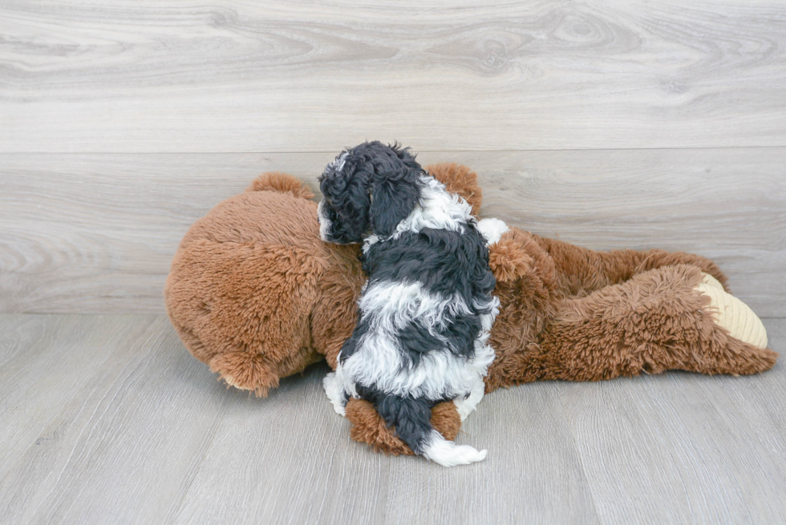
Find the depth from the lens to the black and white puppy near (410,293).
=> 67.3 cm.
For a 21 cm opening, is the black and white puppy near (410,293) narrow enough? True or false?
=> True.
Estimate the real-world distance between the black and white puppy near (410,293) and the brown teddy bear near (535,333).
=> 16.0 cm.
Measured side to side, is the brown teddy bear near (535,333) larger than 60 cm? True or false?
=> False.
